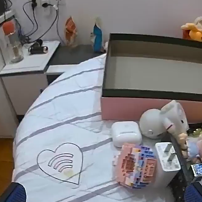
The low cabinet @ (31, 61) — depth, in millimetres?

1086 millimetres.

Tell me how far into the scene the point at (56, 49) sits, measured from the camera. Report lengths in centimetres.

125 centimetres.

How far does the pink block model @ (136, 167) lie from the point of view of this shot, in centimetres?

20 centimetres.

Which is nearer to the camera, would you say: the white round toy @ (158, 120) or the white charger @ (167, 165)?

The white charger.

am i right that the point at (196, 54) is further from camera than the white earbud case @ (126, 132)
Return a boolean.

True

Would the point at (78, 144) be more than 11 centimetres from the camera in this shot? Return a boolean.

True

